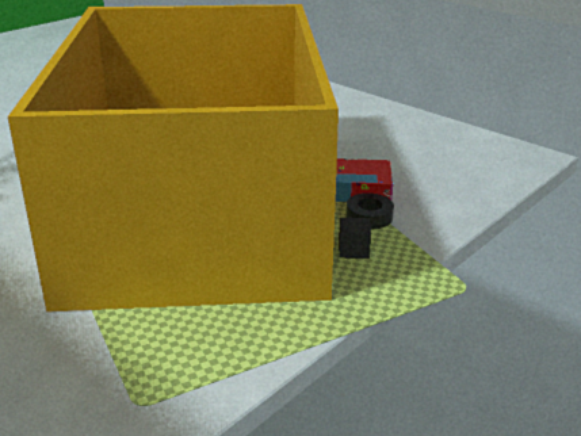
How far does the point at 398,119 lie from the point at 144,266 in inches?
24.29

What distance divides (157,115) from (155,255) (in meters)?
0.153

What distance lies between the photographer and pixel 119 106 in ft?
3.398

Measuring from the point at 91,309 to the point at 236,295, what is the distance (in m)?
0.152

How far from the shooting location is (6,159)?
1.053 metres

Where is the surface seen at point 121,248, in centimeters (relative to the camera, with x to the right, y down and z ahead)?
(-17.0, 3.0, 70.6)

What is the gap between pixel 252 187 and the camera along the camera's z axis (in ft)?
2.233

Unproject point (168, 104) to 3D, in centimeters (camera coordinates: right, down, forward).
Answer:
(-18.2, -16.9, 104.0)

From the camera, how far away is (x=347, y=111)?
4.004 ft

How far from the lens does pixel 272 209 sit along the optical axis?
69.5cm

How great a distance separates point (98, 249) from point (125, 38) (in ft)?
1.321

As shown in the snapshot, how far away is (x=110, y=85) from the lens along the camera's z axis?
101.9cm

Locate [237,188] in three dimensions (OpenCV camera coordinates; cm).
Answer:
(-5.1, -2.8, 68.0)

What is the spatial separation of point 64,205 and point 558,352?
5.511ft

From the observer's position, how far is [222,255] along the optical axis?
718 mm

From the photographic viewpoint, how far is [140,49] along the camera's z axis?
0.994 m

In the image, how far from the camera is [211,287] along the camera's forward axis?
738 mm
